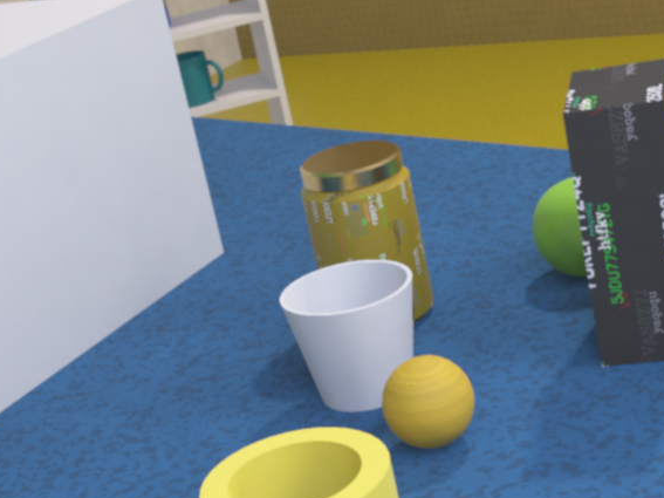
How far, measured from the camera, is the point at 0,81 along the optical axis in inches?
44.08

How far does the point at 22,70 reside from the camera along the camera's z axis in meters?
1.139

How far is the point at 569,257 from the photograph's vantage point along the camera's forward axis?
1107 mm

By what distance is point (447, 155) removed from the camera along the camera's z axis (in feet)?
4.884

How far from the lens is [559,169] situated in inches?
54.38

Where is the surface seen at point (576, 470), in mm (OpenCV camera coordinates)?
(141, 128, 876)

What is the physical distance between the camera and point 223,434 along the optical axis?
101.4 centimetres

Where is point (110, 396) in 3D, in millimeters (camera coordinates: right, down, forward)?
(-161, 107, 1109)

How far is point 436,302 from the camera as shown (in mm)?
1149

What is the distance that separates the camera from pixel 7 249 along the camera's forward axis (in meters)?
1.128

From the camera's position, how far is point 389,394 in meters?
0.919

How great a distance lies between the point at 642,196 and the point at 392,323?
178 mm

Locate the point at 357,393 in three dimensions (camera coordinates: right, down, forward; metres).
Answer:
(0.017, 0.094, 0.997)
